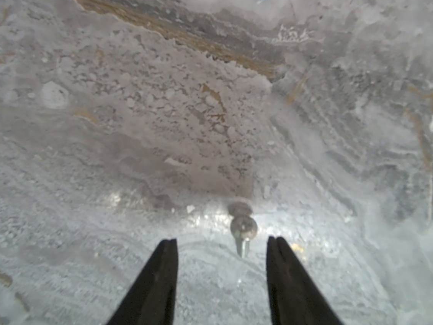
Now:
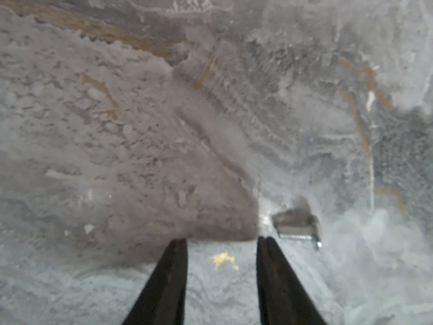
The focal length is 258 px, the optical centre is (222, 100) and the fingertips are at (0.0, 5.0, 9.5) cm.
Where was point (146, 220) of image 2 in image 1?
[236, 207]
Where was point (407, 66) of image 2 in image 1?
out of view
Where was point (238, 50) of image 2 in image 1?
[325, 73]
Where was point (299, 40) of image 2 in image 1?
[376, 67]
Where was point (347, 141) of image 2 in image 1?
[410, 156]
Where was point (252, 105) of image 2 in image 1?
[332, 119]
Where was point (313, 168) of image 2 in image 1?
[379, 177]
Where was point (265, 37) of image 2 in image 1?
[348, 64]
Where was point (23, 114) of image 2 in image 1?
[156, 112]
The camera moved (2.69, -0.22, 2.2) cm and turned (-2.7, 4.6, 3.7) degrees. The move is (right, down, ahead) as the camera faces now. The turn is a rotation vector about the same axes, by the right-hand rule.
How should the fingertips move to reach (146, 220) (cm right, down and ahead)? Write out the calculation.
Match in image 1: (236, 207)
Lens distortion: small
With the camera's turn undone = (236, 207) rotated by (2.7, -4.6, -3.7) degrees = (222, 192)
Parallax in x = 222 − 146 = 76 px
Pixels from centre = 222 − 222 = 0 px
Depth = (focal length × move right − pixels from centre × move ahead) ÷ parallax = (258 × 2.69 − 0 × 2.2) ÷ 76 = (694.02 − 0) ÷ 76 = 694.02 ÷ 76 = 9.1 cm
Right of the camera ≈ -2.7 cm
Down from the camera ≈ 3.9 cm
Offset = (right, down, depth) − fingertips = (-2.7, 3.9, 9.1) − (0.0, 5.0, 9.5) = (-2.7, -1.1, -0.4) cm
Between the fingers? maybe
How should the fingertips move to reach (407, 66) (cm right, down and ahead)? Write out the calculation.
Match in image 1: out of view, so can't triangulate
Estimated depth ≈ 9.5 cm
Right of the camera = (x − centre x) × depth ÷ focal length = (407 − 222) × 9.5 ÷ 258 = 6.8 cm
Down from the camera = (y − centre y) × depth ÷ focal length = (66 − 100) × 9.5 ÷ 258 = -1.3 cm
Offset = (right, down, depth) − fingertips = (6.8, -1.3, 9.5) − (0.0, 5.0, 9.5) = (6.8, -6.3, 0.0) cm
Between the fingers? no
